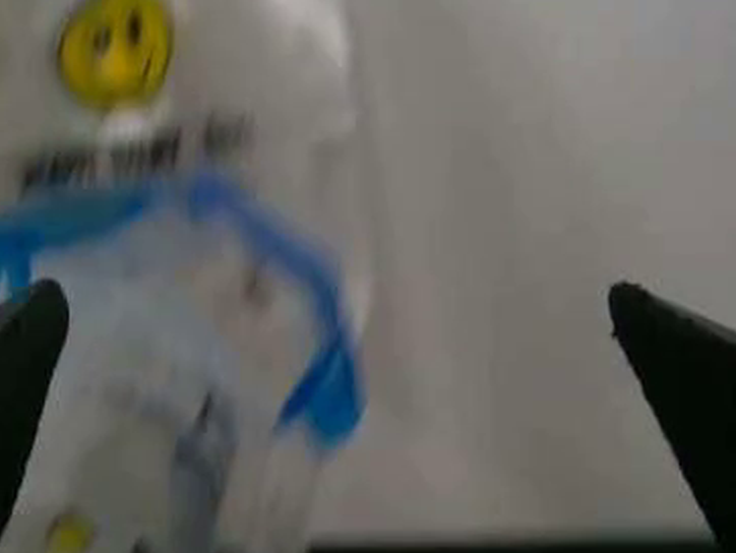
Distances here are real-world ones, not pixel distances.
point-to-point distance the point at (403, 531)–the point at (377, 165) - 8.4 in
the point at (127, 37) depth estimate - 16.1 in
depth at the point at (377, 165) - 17.7 in
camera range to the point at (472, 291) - 18.4 in
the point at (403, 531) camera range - 20.2 in
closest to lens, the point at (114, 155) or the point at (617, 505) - the point at (114, 155)
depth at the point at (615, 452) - 19.3 in
